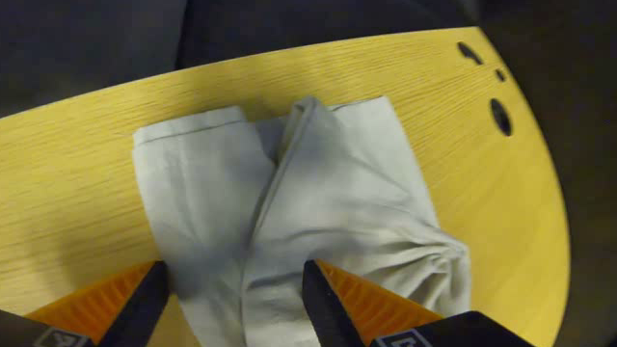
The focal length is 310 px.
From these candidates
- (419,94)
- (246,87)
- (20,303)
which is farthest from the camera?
(419,94)

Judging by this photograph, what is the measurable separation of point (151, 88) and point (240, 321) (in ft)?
0.546

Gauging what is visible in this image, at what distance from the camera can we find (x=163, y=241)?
142mm

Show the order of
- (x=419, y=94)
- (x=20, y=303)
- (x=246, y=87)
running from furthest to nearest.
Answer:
(x=419, y=94) → (x=246, y=87) → (x=20, y=303)

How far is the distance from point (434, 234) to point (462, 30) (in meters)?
0.380

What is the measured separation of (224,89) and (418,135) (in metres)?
0.171

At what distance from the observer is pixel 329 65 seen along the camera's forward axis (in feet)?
0.790

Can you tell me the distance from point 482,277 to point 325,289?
224mm

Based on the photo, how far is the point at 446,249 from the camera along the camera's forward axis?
0.654 ft

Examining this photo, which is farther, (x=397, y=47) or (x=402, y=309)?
(x=397, y=47)

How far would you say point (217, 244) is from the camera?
15.1 cm

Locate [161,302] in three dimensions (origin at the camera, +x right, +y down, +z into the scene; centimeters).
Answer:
(-6.4, 7.2, 12.2)

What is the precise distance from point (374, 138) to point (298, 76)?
7.8cm

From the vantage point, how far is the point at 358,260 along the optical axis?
0.177m

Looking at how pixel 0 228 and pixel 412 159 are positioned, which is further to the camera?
pixel 412 159

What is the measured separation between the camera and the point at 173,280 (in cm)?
13.9

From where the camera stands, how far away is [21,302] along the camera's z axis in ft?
0.323

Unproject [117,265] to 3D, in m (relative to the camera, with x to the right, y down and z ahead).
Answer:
(-0.095, 0.059, 0.132)

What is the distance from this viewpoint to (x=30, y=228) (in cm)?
11.3

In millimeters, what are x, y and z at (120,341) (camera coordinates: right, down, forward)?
(-49, 59, 66)

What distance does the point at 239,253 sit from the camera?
15.4 cm

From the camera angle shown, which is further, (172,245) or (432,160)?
(432,160)

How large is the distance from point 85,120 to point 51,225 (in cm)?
7.3
